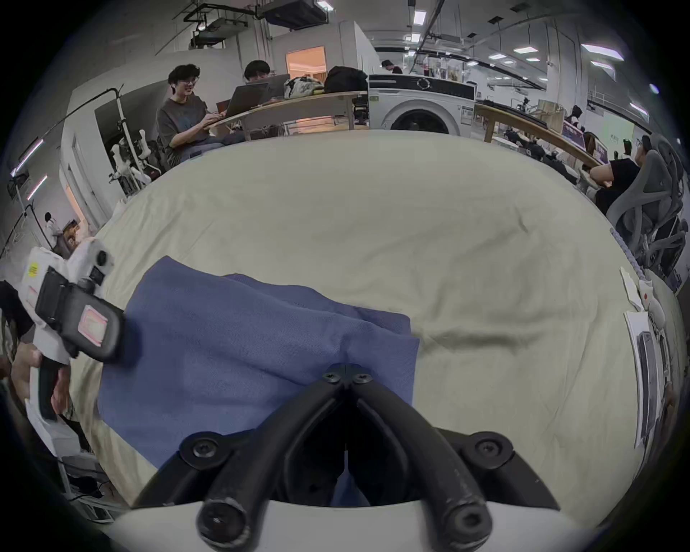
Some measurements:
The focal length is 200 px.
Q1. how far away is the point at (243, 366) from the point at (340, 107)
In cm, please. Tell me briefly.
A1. Approximately 123.8 cm.

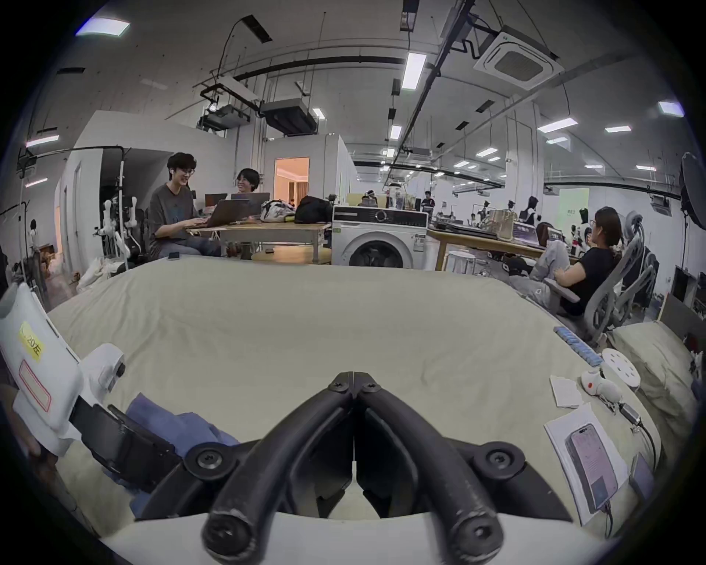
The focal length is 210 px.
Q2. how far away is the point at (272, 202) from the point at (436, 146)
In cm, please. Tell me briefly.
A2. Approximately 859.6 cm.

